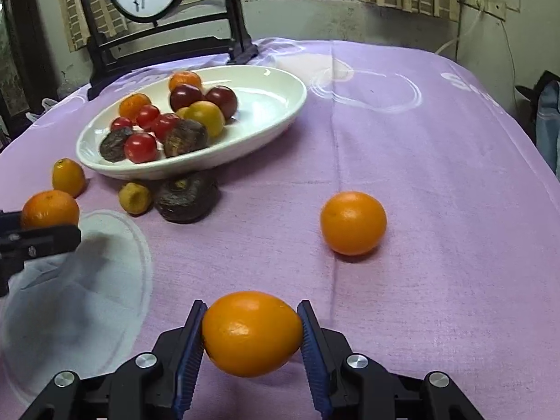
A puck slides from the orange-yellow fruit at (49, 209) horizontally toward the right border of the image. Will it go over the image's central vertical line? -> yes
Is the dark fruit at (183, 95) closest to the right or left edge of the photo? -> left
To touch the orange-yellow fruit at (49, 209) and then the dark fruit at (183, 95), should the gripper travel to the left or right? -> right
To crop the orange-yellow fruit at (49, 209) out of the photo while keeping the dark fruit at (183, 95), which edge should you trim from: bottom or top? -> bottom
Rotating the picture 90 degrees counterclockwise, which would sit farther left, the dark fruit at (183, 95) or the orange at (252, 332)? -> the dark fruit
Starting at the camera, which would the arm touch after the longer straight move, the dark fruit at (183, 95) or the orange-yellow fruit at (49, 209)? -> the dark fruit
